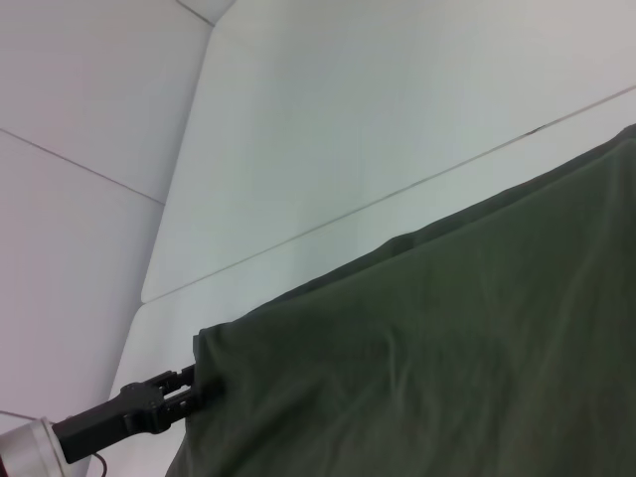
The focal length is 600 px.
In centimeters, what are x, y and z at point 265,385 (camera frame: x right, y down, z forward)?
(-5.6, 13.8, 57.3)

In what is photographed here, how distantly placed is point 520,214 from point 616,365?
124 mm

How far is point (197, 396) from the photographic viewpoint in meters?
0.613

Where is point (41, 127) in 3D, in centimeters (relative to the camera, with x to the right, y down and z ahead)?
(-44.7, -17.7, 96.1)

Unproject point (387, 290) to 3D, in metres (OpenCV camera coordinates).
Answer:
(0.051, 0.042, 0.491)

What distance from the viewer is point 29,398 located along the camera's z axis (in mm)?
881

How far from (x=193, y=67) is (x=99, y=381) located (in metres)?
0.601

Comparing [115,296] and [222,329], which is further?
[115,296]

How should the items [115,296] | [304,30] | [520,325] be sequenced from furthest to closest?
[115,296]
[304,30]
[520,325]

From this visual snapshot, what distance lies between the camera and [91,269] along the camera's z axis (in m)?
0.969

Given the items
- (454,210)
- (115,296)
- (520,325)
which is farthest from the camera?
(115,296)

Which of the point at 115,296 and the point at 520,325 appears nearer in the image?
the point at 520,325

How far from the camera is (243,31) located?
105.6 centimetres

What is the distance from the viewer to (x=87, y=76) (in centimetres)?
102.4

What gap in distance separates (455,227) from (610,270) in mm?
138

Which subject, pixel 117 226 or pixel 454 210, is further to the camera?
pixel 117 226

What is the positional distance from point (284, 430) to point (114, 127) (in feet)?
2.305

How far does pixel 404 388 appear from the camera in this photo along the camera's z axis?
0.435m

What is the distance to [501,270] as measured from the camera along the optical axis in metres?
0.407

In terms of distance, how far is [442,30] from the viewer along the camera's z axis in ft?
1.903

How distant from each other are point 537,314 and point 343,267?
21.9cm

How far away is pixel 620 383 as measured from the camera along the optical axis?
12.50 inches

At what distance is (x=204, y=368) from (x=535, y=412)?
15.16 inches
